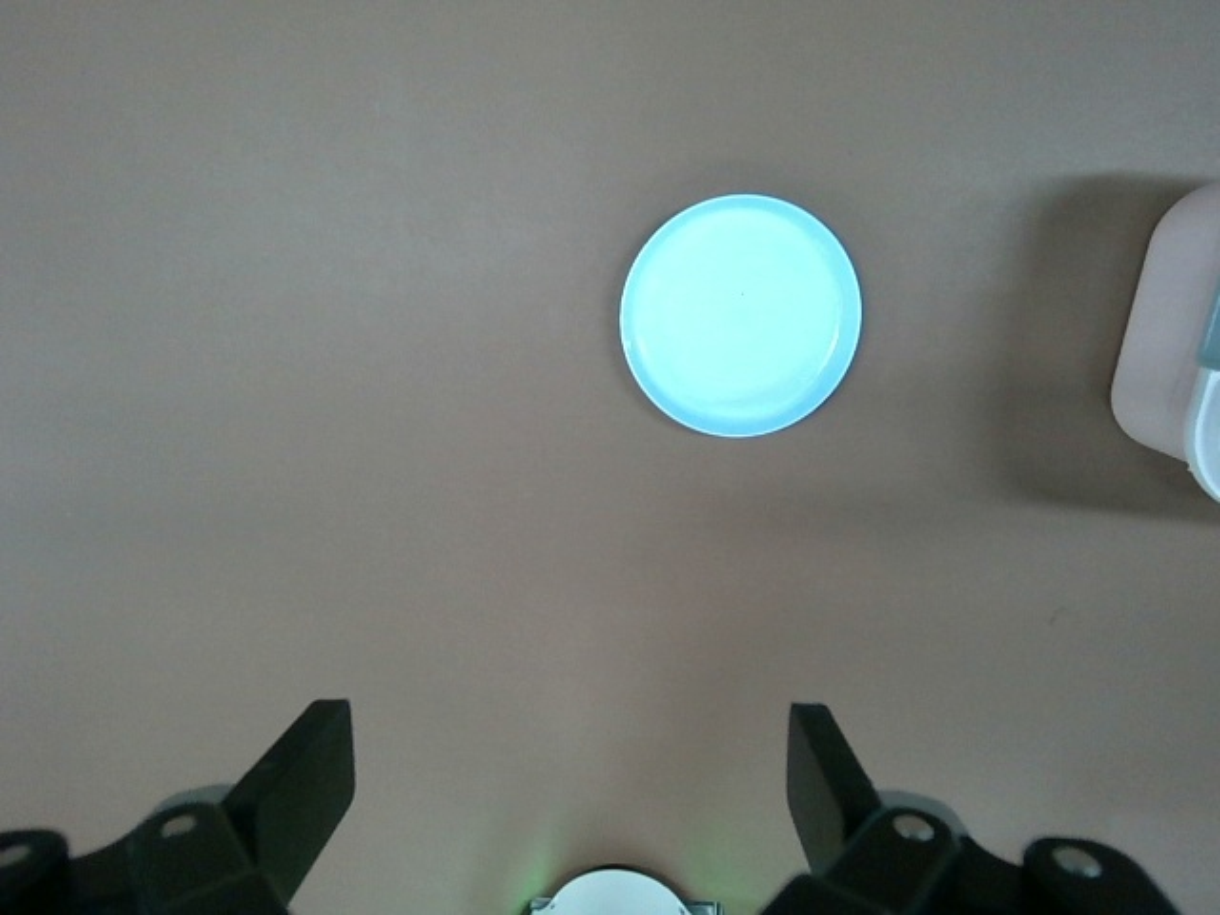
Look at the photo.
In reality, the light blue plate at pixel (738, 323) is 0.185 metres wide.
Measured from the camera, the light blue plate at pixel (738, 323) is 0.583 metres away.
